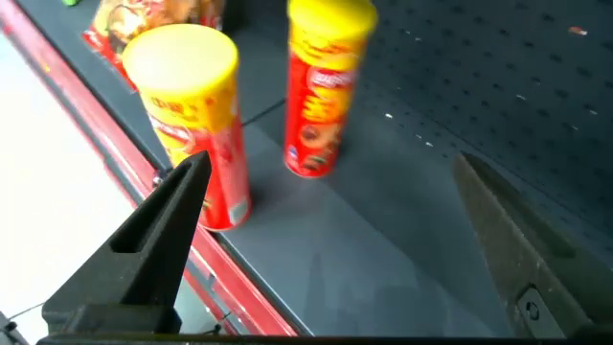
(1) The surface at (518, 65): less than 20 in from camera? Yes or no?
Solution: yes
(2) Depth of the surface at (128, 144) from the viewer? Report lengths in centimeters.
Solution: 42.5 cm
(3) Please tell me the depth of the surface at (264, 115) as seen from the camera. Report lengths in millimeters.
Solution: 472 mm
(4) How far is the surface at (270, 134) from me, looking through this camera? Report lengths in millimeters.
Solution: 449 mm
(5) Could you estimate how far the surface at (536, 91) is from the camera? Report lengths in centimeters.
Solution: 31.6 cm
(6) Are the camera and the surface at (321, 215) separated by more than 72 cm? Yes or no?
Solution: no
